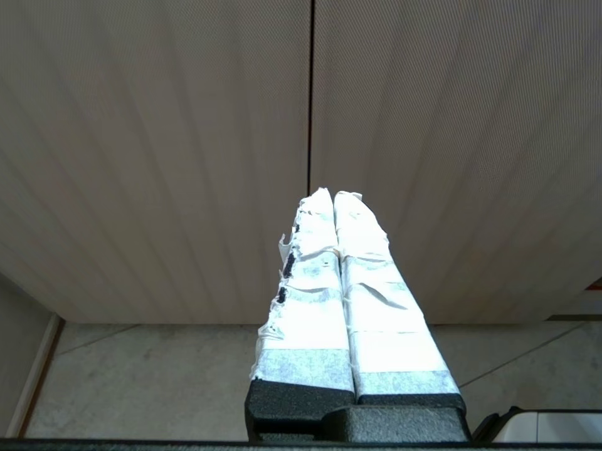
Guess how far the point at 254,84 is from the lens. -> 0.301 m
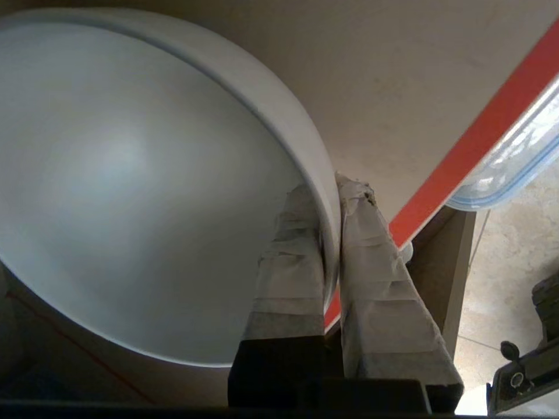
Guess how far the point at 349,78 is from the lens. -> 0.117 m
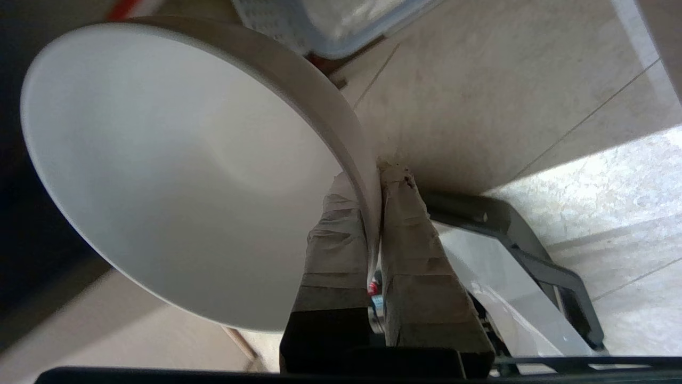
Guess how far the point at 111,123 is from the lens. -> 0.113 m
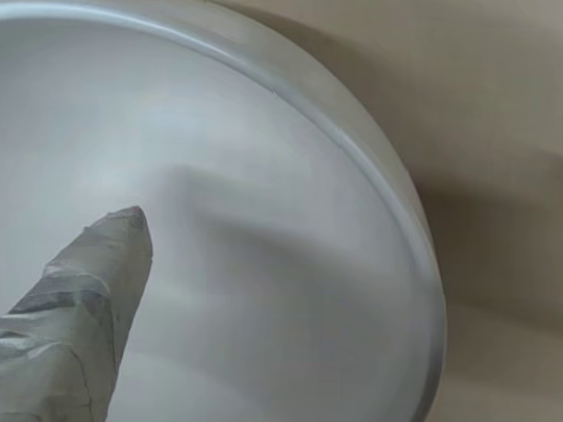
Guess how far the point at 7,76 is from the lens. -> 0.131 m
